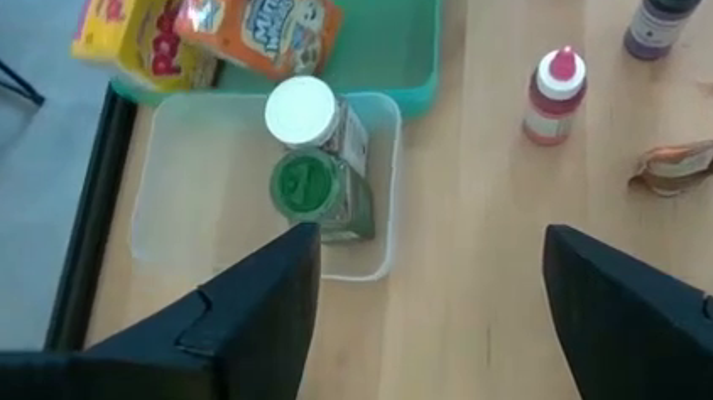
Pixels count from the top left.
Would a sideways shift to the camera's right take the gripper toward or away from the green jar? Away from
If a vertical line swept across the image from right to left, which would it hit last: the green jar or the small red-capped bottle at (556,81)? The green jar
